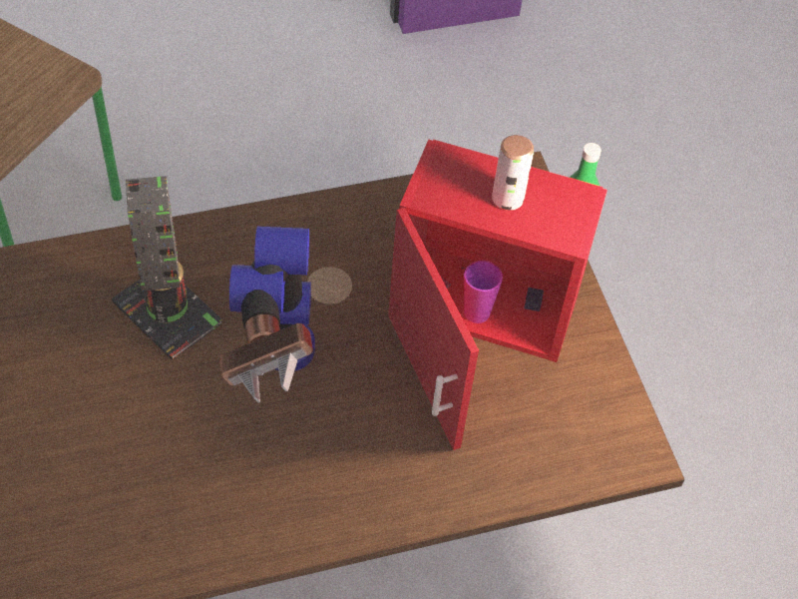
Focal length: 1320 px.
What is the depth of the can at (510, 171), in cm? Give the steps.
Real span ≈ 4.9 cm
Edge pixels: (497, 169), (528, 175)
Span in pixels = sqrt((528 - 497)^2 + (175 - 169)^2) = 32 px
Depth = focal length * real span / span in pixels = 1320 * 4.9 / 32 = 202.1 cm
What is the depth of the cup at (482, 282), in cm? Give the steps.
Real span ≈ 11.5 cm
Edge pixels: (481, 322), (484, 261)
Span in pixels = sqrt((484 - 481)^2 + (322 - 261)^2) = 61 px
Depth = focal length * real span / span in pixels = 1320 * 11.5 / 61 = 248.9 cm
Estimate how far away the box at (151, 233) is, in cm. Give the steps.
Real span ≈ 6.8 cm
Edge pixels: (131, 236), (173, 230)
Span in pixels = sqrt((173 - 131)^2 + (236 - 230)^2) = 42 px
Depth = focal length * real span / span in pixels = 1320 * 6.8 / 42 = 213.7 cm
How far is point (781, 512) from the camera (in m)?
3.157
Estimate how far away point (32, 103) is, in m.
3.169
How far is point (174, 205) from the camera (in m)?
3.599
